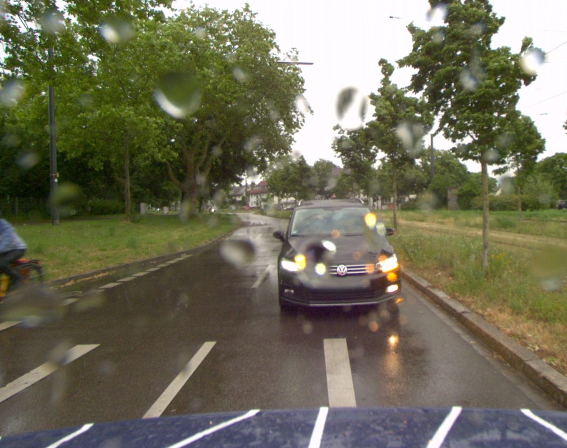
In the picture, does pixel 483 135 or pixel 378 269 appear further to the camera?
pixel 483 135

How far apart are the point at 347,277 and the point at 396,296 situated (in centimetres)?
82

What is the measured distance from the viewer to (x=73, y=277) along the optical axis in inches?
386

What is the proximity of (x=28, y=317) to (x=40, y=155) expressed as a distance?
77.8 feet

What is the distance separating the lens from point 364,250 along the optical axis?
5442 mm

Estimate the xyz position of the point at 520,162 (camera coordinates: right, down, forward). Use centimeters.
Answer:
(1354, -346, 2086)

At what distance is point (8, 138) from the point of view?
2654cm

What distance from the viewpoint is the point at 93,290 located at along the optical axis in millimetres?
8979

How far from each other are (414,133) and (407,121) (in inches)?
21.3

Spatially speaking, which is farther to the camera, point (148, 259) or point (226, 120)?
point (226, 120)

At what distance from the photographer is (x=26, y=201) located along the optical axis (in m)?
27.0

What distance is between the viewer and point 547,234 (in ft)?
53.4

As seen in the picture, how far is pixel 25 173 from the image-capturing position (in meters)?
26.3

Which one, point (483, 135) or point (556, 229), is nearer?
point (483, 135)

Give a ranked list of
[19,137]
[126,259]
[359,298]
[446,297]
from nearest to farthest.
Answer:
[359,298] < [446,297] < [126,259] < [19,137]

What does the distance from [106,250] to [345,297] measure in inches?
407

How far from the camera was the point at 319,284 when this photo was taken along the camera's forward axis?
527 cm

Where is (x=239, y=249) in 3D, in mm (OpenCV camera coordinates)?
(-1608, 975, 15797)

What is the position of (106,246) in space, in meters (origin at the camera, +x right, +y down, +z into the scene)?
(-6.01, 0.75, 14.44)

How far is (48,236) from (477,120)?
15045 millimetres

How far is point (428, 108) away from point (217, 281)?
19.4 feet

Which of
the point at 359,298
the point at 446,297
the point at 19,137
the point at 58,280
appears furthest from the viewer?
the point at 19,137

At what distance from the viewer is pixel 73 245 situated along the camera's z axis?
1374 centimetres
